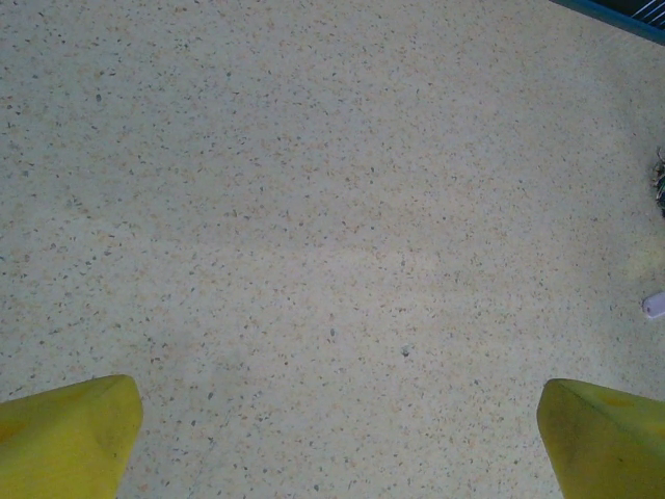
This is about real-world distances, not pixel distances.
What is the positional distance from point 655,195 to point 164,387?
577mm

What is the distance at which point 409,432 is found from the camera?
1.010 feet

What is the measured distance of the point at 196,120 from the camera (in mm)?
299

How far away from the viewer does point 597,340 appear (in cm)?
40.3

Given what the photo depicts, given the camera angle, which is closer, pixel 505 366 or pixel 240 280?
pixel 240 280

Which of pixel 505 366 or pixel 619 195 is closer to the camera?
pixel 505 366

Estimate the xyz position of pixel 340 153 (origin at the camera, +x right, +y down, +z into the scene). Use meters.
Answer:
(0.007, -0.080, 0.339)

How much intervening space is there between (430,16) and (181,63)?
26.3 cm

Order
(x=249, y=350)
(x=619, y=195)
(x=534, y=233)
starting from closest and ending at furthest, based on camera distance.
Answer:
(x=249, y=350) → (x=534, y=233) → (x=619, y=195)

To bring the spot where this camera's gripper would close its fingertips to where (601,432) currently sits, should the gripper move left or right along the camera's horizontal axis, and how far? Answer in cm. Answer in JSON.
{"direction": "right", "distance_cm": 4.8}

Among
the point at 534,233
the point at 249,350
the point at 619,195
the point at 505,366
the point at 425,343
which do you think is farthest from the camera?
the point at 619,195

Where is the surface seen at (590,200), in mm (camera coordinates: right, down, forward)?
(287, -54, 446)

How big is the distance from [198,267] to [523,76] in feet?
1.33

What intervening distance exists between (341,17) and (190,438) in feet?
1.20

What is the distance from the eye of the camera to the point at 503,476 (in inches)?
13.00

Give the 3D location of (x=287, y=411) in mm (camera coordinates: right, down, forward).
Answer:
(-31, 112, 279)

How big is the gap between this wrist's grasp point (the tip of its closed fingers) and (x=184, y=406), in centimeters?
20.0

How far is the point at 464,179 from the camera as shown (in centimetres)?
38.4

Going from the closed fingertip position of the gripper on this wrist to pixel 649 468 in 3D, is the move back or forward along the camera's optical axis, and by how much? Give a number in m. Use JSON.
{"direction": "back", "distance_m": 0.031}

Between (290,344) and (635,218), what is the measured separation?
0.44 meters

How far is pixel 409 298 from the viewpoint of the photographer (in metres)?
0.33

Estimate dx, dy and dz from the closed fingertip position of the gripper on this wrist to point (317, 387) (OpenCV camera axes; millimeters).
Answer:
(-12, 65, 197)

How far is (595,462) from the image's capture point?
0.07 m

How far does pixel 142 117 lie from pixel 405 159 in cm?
21.5

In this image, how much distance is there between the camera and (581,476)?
79 millimetres

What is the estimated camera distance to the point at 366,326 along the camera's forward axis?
0.31 metres
